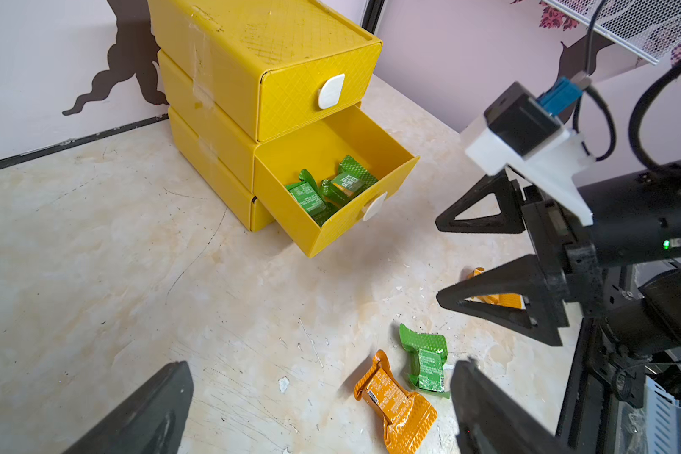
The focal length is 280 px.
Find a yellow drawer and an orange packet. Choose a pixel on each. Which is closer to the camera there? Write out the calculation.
Yellow drawer: at (239, 199), depth ≈ 36.5 cm
Orange packet: at (405, 411), depth ≈ 30.2 cm
Depths: 30.2 < 36.5
Answer: orange packet
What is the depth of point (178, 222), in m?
0.39
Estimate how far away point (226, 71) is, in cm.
26.4
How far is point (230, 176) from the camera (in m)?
0.35
